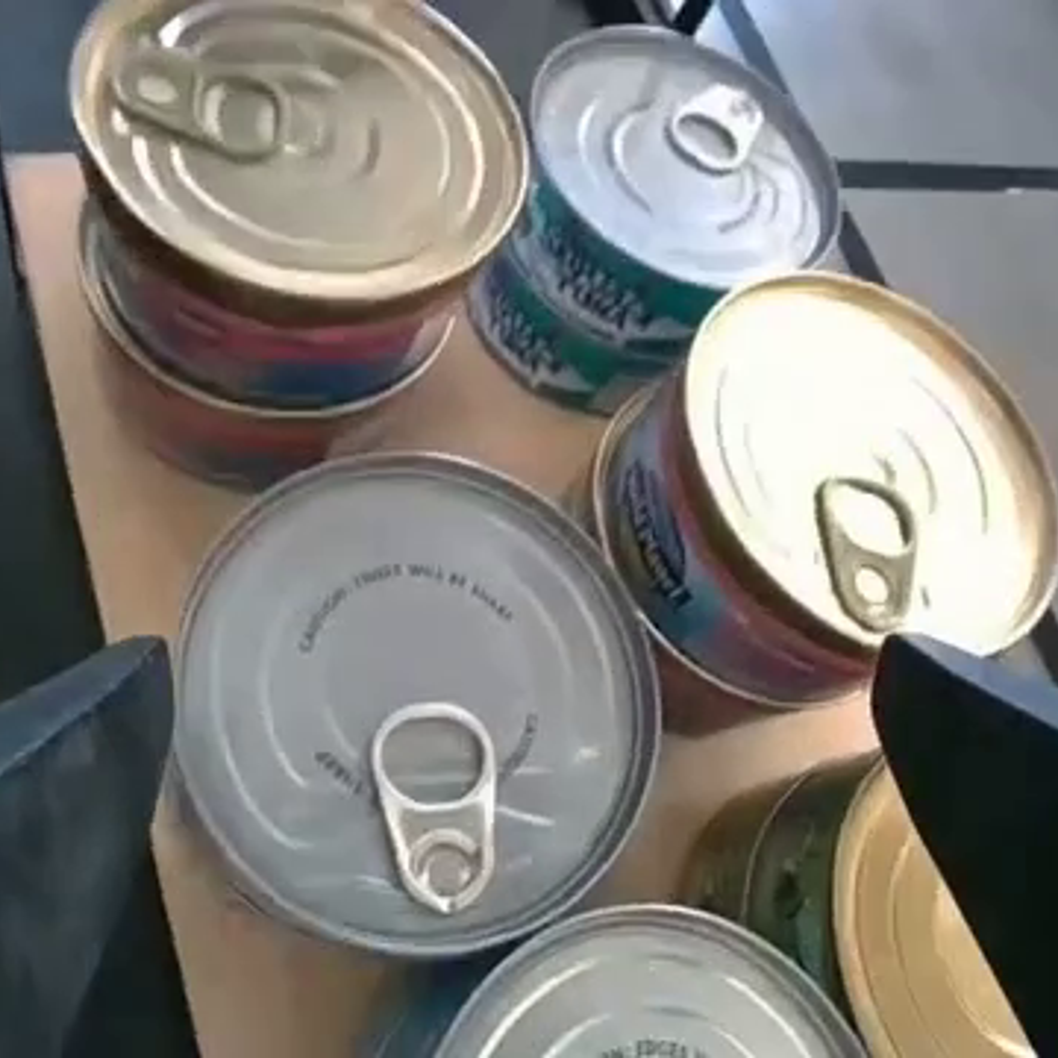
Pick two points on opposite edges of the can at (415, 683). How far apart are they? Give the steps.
Physical span ≈ 8.9 cm
Edge pixels: (415, 454), (415, 956)
Apparent span = 956 - 454 = 502 px
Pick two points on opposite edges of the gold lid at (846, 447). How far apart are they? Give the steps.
Physical span ≈ 8.6 cm
Edge pixels: (701, 335), (1047, 603)
Apparent span = √((1047 - 701)² + (603 - 335)²) = 438 px
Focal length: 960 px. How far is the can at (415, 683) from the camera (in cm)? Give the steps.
Depth = focal length · physical span / apparent span = 960 · 8.9 / 502 = 17.0 cm
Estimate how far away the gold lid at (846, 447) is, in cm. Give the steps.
Depth = focal length · physical span / apparent span = 960 · 8.6 / 438 = 18.8 cm
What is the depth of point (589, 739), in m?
0.18
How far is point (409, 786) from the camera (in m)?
0.16
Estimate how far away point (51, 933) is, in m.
0.08
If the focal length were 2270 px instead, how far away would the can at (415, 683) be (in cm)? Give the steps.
Depth = focal length · physical span / apparent span = 2270 · 8.9 / 502 = 40.2 cm
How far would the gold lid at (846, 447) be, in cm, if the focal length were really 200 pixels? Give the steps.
Depth = focal length · physical span / apparent span = 200 · 8.6 / 438 = 3.9 cm
